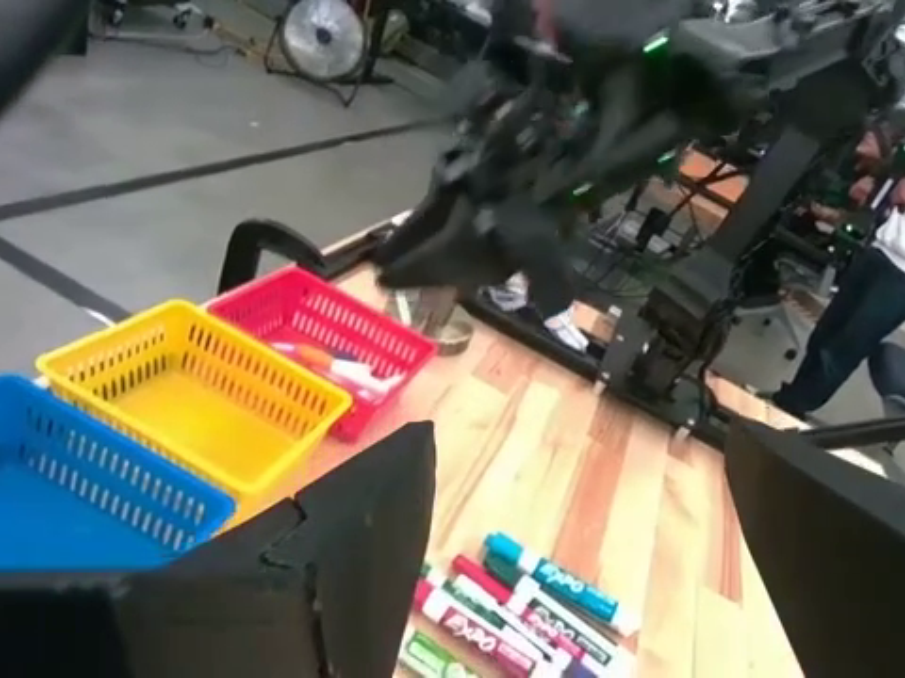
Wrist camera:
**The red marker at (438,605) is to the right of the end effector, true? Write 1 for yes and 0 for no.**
0

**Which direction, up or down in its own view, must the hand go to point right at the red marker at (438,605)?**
Down

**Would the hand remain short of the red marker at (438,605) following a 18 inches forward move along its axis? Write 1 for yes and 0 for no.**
0

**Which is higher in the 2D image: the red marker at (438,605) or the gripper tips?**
The gripper tips

